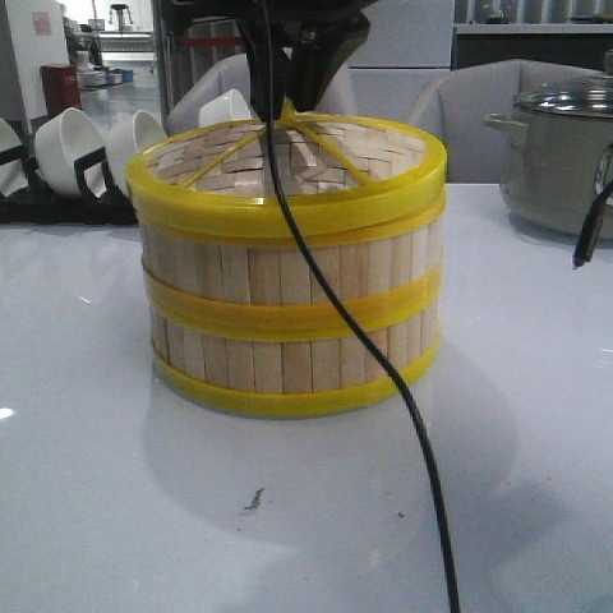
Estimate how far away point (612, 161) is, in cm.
63.4
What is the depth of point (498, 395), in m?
0.429
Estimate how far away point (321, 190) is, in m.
0.362
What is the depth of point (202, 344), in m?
0.396
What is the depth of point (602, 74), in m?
0.714
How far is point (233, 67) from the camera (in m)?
1.597
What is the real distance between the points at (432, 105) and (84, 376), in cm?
82.2
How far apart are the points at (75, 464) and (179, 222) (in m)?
0.152
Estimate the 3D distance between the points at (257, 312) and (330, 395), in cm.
7.2
